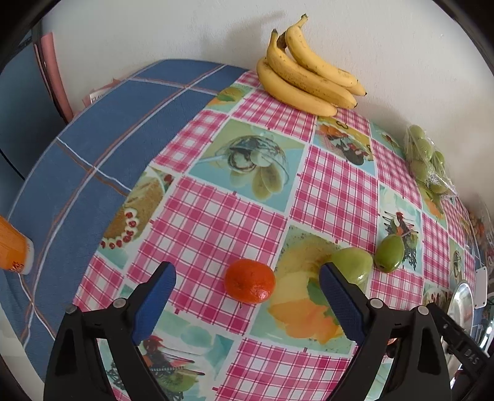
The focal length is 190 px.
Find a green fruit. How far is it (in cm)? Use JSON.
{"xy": [390, 252], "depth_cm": 16.1}
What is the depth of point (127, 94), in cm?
27.6
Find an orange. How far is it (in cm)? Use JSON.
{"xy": [249, 280], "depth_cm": 12.9}
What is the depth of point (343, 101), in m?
0.248
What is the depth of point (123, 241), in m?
0.162
